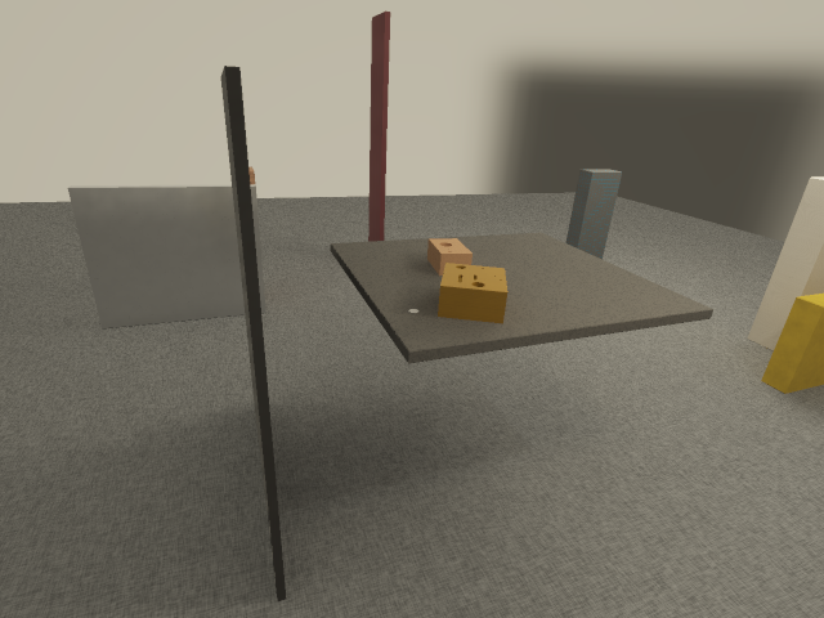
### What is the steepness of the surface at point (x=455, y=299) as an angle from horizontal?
~90°

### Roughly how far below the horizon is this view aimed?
~24°

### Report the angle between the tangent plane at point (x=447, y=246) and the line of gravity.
~89°

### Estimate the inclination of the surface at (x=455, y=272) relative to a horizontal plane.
~4°

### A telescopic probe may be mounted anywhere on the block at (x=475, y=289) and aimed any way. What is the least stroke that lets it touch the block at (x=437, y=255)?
~4.5 inches

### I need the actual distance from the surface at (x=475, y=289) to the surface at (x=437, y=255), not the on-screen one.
~13.6 inches

